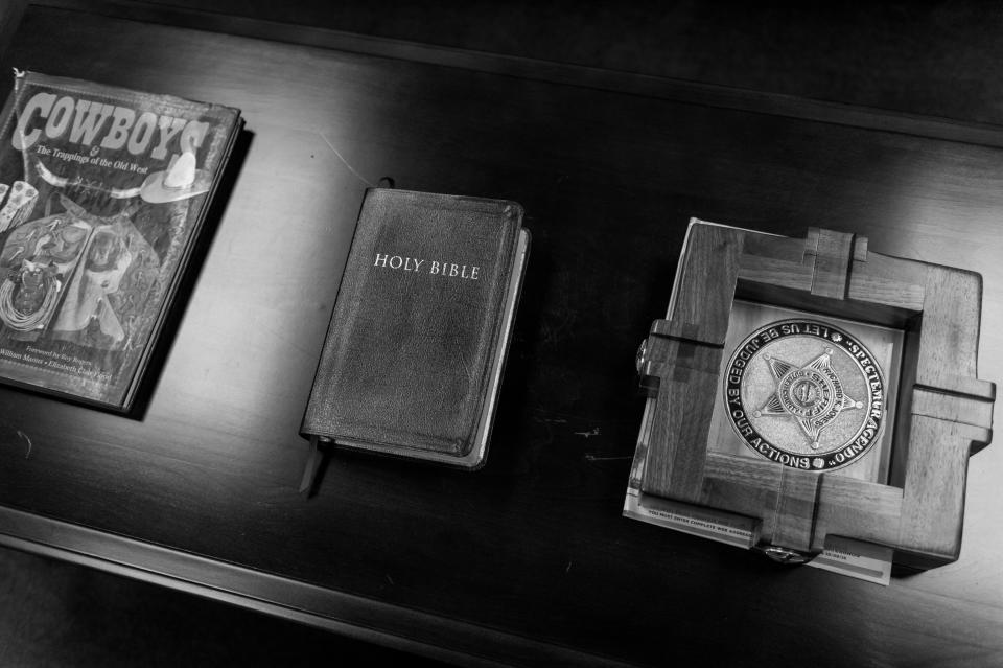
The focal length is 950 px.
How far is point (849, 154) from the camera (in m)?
0.887
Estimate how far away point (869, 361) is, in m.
0.782
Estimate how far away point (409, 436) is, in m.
0.794
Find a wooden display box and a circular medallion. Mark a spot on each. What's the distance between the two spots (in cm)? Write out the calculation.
Wooden display box: at (913, 397), depth ≈ 74.1 cm
Circular medallion: at (806, 394), depth ≈ 77.4 cm
Gap in the image plane ≈ 7.3 cm
Depth gap = 77.4 - 74.1 = 3.3 cm
Distance = sqrt(gap in the image plane^2 + depth gap^2) = sqrt(7.3^2 + 3.3^2) = 8.0 cm
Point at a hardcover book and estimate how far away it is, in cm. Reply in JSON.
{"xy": [421, 327], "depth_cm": 81.9}
